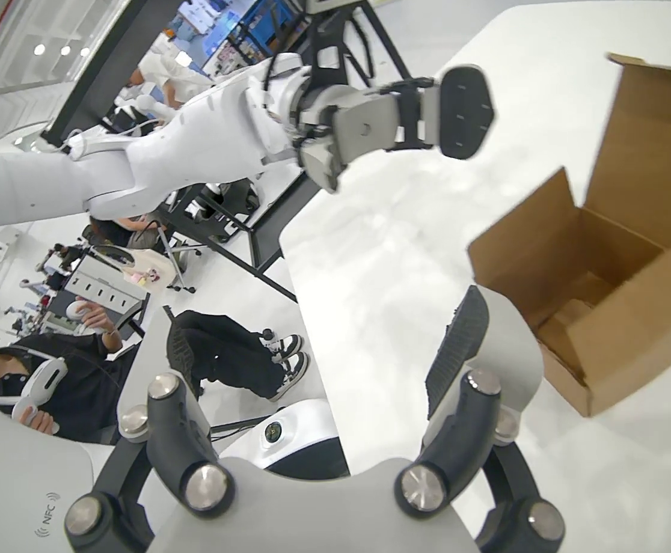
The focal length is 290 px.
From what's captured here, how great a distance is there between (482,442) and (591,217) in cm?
19.0

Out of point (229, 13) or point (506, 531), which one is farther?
point (229, 13)

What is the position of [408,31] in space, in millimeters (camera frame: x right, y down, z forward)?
(446, -1484, 1685)

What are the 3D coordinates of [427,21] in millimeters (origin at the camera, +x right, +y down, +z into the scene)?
(533, -1465, 1584)

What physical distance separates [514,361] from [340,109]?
205 mm

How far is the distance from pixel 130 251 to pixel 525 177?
2134 millimetres

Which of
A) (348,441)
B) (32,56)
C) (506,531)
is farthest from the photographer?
(32,56)

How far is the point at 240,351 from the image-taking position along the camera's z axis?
3.054 ft

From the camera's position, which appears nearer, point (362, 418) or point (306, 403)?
point (362, 418)

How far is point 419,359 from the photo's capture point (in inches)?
11.21

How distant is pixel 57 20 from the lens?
11.076 ft

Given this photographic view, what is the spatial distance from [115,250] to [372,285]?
207.8 cm

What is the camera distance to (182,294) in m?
2.073

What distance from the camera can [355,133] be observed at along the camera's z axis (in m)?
0.221

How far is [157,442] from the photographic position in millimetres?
67

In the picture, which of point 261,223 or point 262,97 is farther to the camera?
point 261,223

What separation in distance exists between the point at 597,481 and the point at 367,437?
6.85 inches

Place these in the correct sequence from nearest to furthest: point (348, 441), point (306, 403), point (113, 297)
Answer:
1. point (348, 441)
2. point (306, 403)
3. point (113, 297)

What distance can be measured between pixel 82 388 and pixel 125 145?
2.897 ft

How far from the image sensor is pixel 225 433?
119.9 centimetres

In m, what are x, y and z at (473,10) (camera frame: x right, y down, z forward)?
(0.679, -1.302, 1.329)

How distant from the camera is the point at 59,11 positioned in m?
3.316

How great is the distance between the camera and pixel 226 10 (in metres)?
2.364
